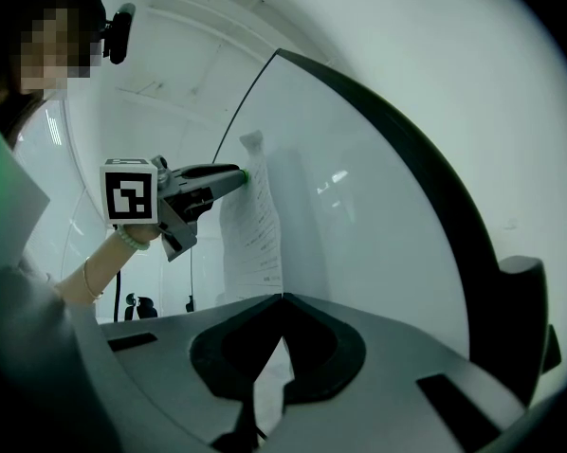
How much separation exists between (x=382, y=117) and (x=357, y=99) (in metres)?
0.03

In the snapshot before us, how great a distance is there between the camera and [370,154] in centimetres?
7.8

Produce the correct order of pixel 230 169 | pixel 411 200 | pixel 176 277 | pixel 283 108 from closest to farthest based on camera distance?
pixel 411 200, pixel 283 108, pixel 230 169, pixel 176 277

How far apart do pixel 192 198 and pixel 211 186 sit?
32mm

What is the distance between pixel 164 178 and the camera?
154 mm

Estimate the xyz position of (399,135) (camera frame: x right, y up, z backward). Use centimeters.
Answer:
(7.1, 5.5, -6.4)

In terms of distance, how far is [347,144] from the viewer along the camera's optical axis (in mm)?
92

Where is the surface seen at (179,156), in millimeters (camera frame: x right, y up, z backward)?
(-2086, 1395, -2325)

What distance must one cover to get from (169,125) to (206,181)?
2832 millimetres

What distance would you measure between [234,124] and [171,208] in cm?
39.0

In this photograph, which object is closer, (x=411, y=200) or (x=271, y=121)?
(x=411, y=200)

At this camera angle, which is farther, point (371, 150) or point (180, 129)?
point (180, 129)

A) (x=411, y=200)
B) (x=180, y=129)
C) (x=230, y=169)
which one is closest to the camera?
(x=411, y=200)

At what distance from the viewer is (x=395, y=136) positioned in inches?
2.58

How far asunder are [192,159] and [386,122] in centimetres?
336.1

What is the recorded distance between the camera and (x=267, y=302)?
93 mm

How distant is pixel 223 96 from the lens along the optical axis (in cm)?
157.9

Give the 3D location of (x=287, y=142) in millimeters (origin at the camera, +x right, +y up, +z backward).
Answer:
(5, 97, -151)

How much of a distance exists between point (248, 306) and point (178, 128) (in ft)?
9.77

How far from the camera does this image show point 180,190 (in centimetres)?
16.1

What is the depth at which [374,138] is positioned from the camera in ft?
0.25

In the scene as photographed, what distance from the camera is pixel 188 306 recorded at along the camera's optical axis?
208.0 centimetres

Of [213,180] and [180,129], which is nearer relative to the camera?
[213,180]
